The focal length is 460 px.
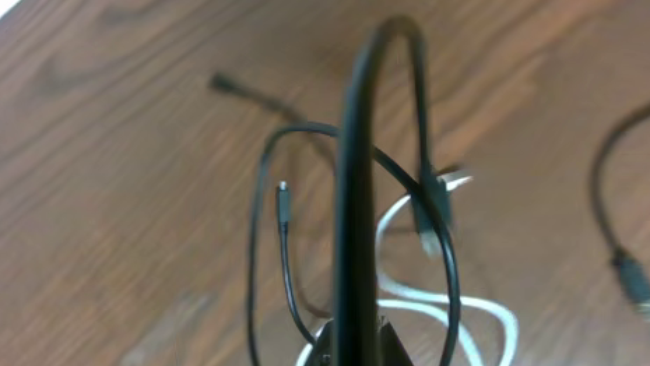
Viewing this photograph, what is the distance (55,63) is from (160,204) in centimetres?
15.7

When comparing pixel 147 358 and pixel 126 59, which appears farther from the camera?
pixel 126 59

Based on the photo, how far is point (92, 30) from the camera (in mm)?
394

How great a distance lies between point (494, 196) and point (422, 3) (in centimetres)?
15.7

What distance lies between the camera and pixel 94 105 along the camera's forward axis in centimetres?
38.3

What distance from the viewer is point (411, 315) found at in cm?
31.3

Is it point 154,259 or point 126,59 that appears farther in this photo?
point 126,59

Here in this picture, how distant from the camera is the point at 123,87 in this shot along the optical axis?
38.1 cm

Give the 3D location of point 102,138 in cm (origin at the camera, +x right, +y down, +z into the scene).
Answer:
(-17.9, -3.5, 37.7)

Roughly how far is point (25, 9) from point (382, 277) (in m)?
0.380

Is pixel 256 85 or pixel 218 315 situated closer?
pixel 218 315

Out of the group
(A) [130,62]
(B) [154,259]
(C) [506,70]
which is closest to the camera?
(C) [506,70]

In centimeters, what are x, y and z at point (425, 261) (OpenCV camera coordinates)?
(7.2, 5.6, 31.8)

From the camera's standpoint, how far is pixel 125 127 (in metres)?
0.375

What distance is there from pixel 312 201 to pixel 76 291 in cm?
20.0

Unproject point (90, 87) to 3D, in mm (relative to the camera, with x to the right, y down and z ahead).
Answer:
(-193, -79, 386)

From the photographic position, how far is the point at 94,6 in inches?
15.65

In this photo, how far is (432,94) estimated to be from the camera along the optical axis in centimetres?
33.6

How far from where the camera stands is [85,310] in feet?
1.168

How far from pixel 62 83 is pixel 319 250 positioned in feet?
0.851

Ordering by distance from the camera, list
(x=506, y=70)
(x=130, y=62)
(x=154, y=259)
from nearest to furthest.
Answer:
(x=506, y=70) < (x=154, y=259) < (x=130, y=62)

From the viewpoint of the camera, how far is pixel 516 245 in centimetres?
30.9

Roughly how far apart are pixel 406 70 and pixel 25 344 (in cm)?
36.4
